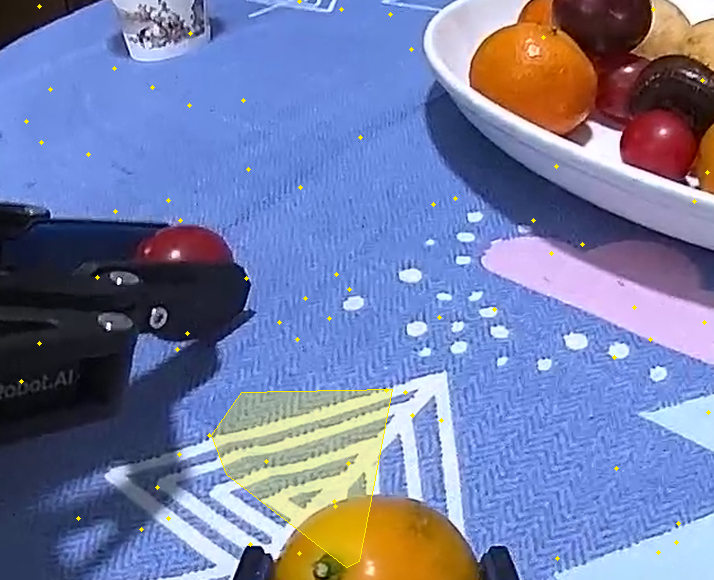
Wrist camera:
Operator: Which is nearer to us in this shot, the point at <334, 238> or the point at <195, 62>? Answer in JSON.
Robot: {"estimate": "point at <334, 238>"}
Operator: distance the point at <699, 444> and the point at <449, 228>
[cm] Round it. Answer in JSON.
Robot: {"estimate_cm": 11}
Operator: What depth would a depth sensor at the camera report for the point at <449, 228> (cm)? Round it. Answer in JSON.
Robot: {"estimate_cm": 23}
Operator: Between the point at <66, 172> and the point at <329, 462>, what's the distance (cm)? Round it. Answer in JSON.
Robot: {"estimate_cm": 20}
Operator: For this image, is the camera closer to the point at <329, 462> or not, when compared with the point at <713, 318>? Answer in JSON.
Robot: {"estimate": true}
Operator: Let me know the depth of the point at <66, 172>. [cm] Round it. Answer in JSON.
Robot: {"estimate_cm": 29}
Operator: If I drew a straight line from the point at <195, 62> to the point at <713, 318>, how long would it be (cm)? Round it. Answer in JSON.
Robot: {"estimate_cm": 31}
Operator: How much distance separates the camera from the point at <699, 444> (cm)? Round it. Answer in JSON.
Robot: {"estimate_cm": 15}
